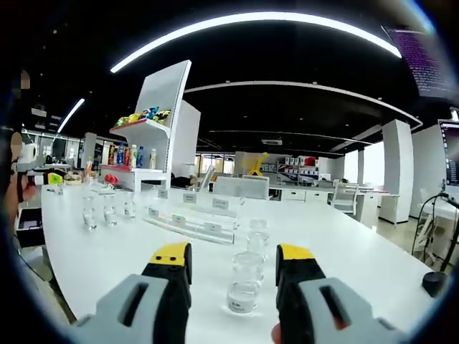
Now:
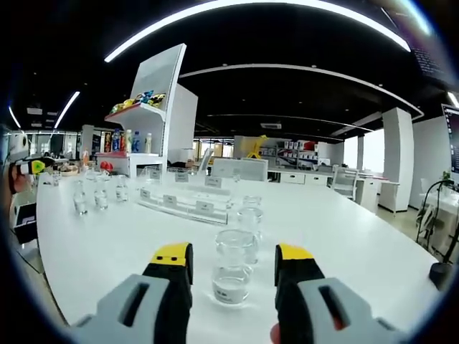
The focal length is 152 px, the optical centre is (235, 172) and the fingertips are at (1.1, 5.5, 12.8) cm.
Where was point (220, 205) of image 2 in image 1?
[227, 225]
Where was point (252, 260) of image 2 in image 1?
[260, 276]
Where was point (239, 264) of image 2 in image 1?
[250, 281]
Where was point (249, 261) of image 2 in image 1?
[258, 278]
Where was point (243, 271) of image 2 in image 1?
[254, 286]
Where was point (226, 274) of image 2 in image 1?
[239, 288]
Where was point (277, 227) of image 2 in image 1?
[280, 240]
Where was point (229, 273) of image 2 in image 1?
[241, 288]
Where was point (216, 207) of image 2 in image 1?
[223, 228]
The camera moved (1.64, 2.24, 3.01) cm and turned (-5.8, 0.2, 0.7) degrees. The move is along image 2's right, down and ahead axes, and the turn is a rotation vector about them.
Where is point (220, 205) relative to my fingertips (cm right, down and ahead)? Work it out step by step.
Same point in image 1: (227, 225)
Lens distortion: small
Without the rotation = (227, 225) rotated by (5.8, -0.2, -0.7) degrees = (227, 208)
Parallax in x = 227 - 220 = 7 px, too small to triangulate
Estimated depth ~ 38.0 cm
Right of the camera ~ -3.9 cm
Down from the camera ~ 8.4 cm
From the fingertips = (right, down, depth) - fingertips = (-3.9, 8.4, 38.0) - (1.1, 5.5, 12.8) = (-5.0, 2.9, 25.2) cm
Would the fingertips close on that exact spot? no
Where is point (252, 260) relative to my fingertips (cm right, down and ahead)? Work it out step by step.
Same point in image 1: (260, 276)
Lens distortion: too large to triangulate
Estimated depth ~ 20.5 cm
Right of the camera ~ 2.5 cm
Down from the camera ~ 13.6 cm
From the fingertips = (right, down, depth) - fingertips = (2.5, 13.6, 20.5) - (1.1, 5.5, 12.8) = (1.4, 8.1, 7.7) cm
Would the fingertips close on that exact spot? no
